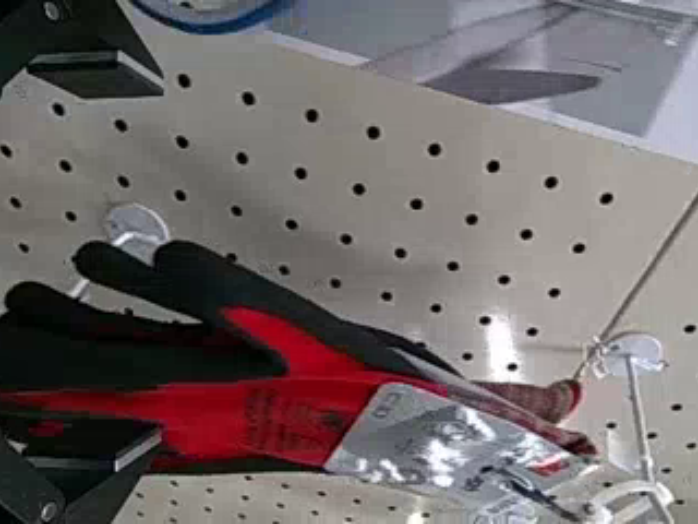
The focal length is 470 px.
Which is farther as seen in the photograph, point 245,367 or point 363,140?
point 363,140

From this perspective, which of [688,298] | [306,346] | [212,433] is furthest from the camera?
[688,298]

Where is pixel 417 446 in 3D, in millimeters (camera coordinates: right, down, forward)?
(27, 72, 181)

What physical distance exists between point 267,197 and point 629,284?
0.642 feet

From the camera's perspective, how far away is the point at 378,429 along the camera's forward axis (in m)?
0.177

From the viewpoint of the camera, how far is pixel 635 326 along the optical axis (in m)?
0.253

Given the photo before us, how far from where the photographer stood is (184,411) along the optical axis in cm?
18.0

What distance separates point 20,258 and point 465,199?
0.251 metres

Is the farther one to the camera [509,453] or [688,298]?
[688,298]

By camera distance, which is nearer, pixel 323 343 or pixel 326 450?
pixel 323 343

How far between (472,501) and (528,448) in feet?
0.173

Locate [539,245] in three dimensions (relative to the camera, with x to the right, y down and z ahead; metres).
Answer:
(0.098, -0.008, 0.235)

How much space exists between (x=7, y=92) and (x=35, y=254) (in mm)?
91

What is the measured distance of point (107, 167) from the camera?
0.243 metres

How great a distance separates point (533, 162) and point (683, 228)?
0.085 metres

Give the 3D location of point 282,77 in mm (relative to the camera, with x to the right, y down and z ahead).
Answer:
(-29, -81, 208)

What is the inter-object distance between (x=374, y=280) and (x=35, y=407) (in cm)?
15.6

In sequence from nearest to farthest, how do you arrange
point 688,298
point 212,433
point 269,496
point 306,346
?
point 306,346
point 212,433
point 688,298
point 269,496

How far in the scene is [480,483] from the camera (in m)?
0.193

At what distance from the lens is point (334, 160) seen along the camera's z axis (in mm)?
225

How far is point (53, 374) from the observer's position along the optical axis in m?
0.170

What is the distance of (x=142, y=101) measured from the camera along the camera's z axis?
22.3 cm

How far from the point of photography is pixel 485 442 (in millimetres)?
171
